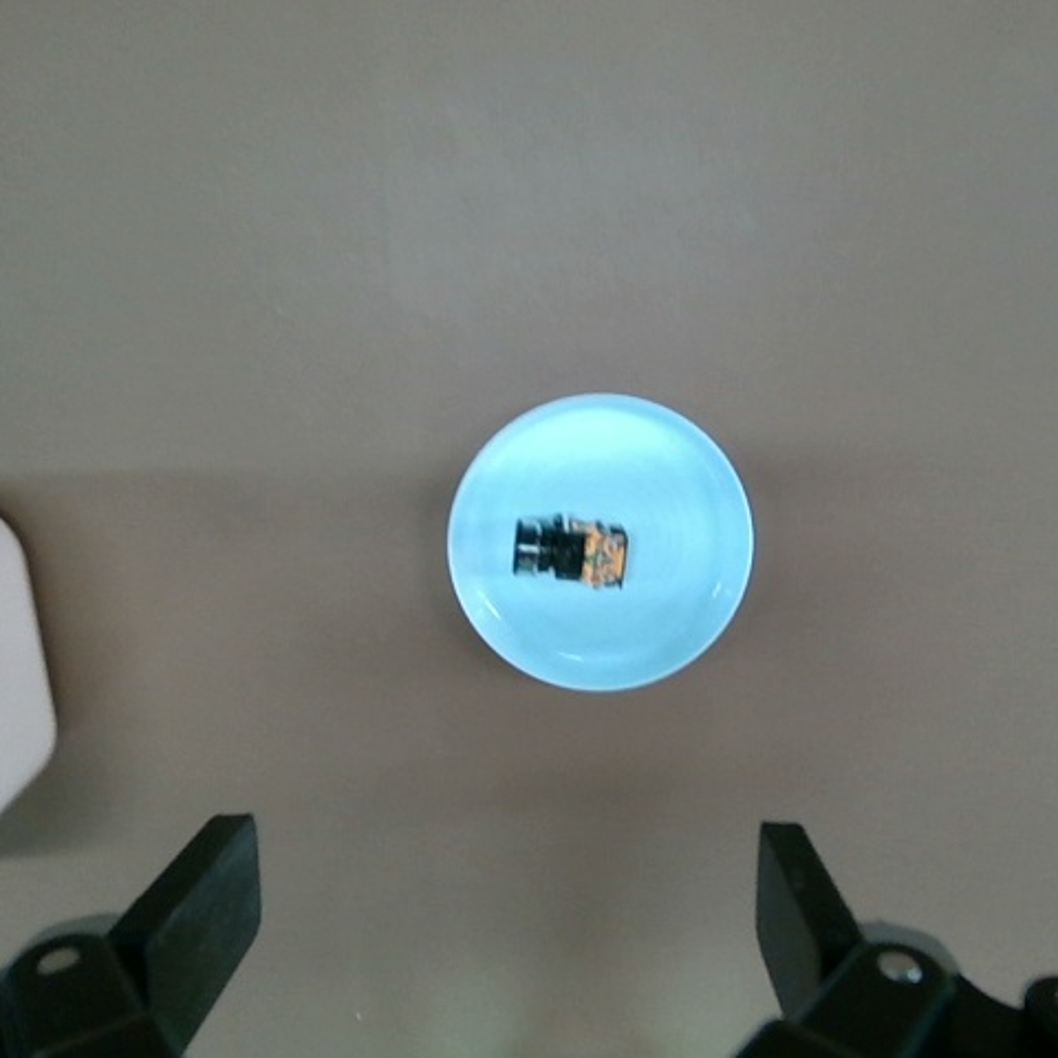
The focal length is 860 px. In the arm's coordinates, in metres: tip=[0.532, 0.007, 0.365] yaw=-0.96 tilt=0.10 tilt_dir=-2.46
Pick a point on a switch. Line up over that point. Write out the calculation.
Switch: pixel (571, 552)
Where the gripper would land: (543, 503)
Offset right in the picture ≈ 0.016 m
Offset up in the picture ≈ -0.024 m
Picture right, in the arm's axes = (cos(yaw), sin(yaw)) = (cos(-0.96), sin(-0.96)) = (0.574, -0.819)
Picture up, in the arm's axes = (-sin(yaw), cos(yaw)) = (0.819, 0.574)
Move = offset right * picture right + offset up * picture up = 0.016 * (0.574, -0.819) + (-0.024) * (0.819, 0.574) = (-0.010, -0.027) m
Target = tip + move = (0.532, 0.007) + (-0.010, -0.027) = (0.522, -0.020) m
Distance to move = sqrt((-0.010)^2 + (-0.027)^2) = 0.029 m
Lined up before the move (within 0.02 m)? 0.029 >= 0.02, so no
